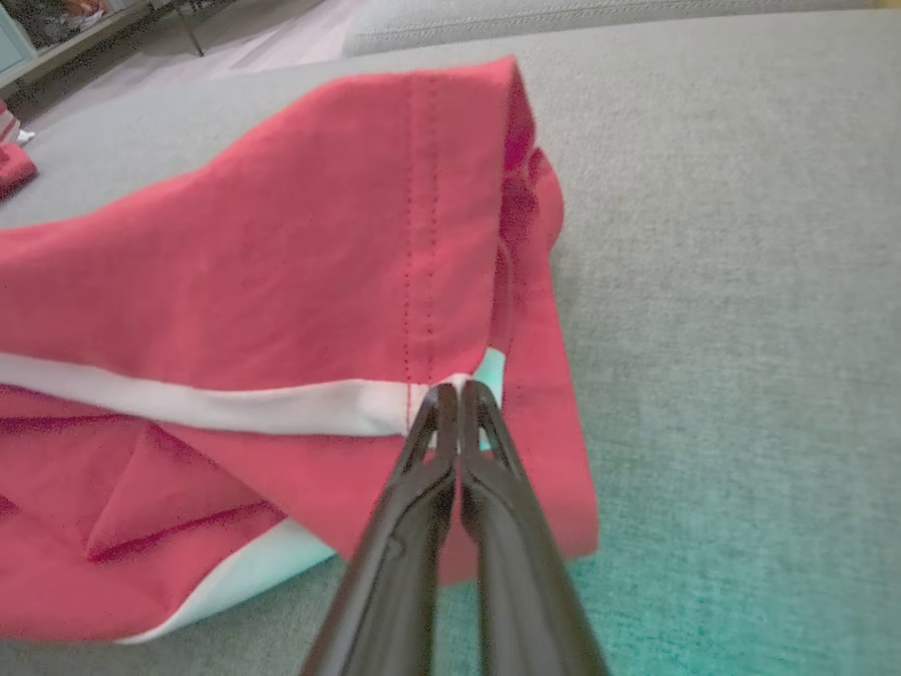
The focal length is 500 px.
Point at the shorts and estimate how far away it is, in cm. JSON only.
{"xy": [259, 244], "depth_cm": 12.3}
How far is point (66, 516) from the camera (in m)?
0.136
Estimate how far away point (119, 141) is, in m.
0.350
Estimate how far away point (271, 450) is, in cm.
12.6
